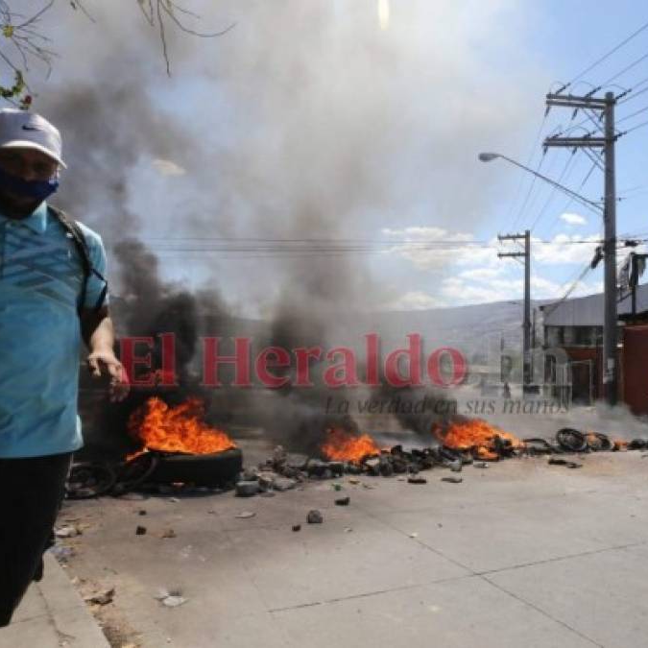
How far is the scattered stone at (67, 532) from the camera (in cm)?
512.9
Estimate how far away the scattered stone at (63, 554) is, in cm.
456.6
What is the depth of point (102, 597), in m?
3.721
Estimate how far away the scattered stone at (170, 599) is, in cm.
376.3
